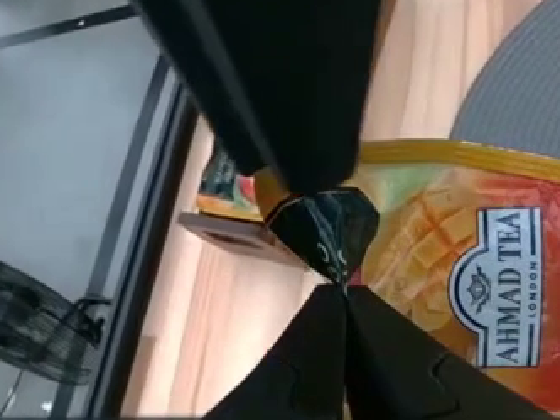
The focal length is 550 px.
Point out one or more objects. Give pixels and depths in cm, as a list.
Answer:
- orange mango-print tea sachet [476, 275]: 10.3 cm

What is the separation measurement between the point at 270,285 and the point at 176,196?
0.126 m

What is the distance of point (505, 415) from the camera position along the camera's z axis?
2.27 inches

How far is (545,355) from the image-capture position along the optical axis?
0.334ft

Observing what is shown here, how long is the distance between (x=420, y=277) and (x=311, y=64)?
1.91 inches

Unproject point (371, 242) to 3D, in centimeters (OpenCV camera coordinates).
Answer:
(1.8, 0.6, 10.6)

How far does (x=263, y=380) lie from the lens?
67mm

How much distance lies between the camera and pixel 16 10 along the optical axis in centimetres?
270.8

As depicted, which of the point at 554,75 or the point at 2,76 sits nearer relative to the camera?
the point at 554,75

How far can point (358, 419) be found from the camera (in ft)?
0.283

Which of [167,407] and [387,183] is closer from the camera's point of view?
[387,183]

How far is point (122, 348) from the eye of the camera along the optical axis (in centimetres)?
40.9

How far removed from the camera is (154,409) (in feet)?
1.275

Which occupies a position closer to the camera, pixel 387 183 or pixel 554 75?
pixel 387 183

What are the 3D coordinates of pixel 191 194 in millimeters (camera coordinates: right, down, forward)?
(-72, -12, 448)

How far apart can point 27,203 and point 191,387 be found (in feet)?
6.201

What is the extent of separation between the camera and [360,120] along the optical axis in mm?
84

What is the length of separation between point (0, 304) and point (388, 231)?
53.15 inches
